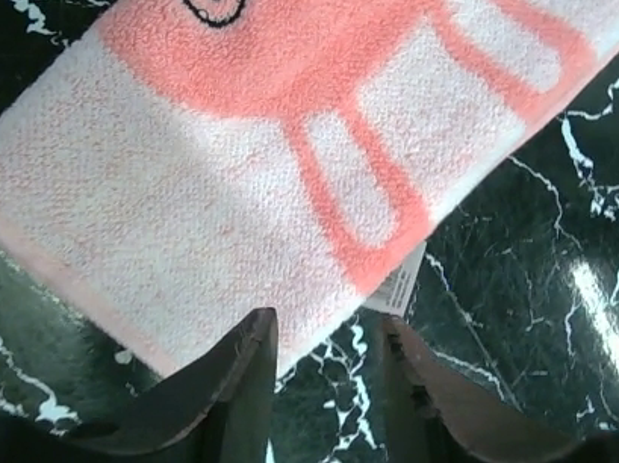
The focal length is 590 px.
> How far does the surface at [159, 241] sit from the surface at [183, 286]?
A string stretched from the surface at [183, 286] to the surface at [159, 241] would measure 0.016 metres.
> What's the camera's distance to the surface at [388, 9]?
The surface at [388, 9] appears at a camera distance of 0.183 metres.
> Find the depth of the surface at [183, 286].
The distance between the lens and the surface at [183, 286] is 0.183 metres.
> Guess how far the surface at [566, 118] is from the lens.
In this image, the depth of the surface at [566, 118] is roughly 0.237 metres.
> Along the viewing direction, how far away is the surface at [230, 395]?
Along the camera's viewing axis, the surface at [230, 395] is 0.094 metres out.
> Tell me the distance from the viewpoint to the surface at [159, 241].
The surface at [159, 241] has a depth from the camera of 0.178 metres.
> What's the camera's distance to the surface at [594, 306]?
The camera sees the surface at [594, 306] at a depth of 0.266 metres.
